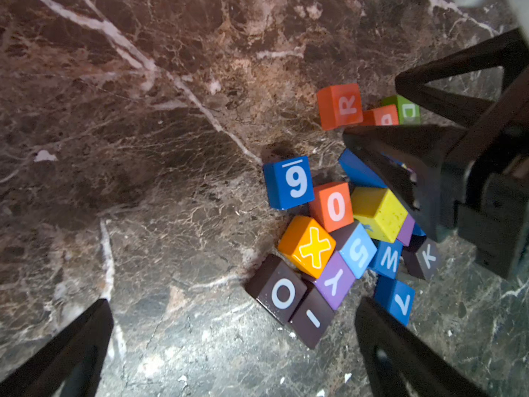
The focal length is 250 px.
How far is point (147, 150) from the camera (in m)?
0.14
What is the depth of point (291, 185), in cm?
16.7
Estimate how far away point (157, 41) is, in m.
0.15
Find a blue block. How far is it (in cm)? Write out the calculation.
Pixel: (395, 295)
Edges: (374, 295), (412, 305)
Apparent size = √((412 − 374)² + (305 − 295)²) = 39 px
Physical size ≈ 3.3 cm
Distance = focal length × physical size ÷ apparent size = 250 × 3.3 ÷ 39 = 21.2 cm
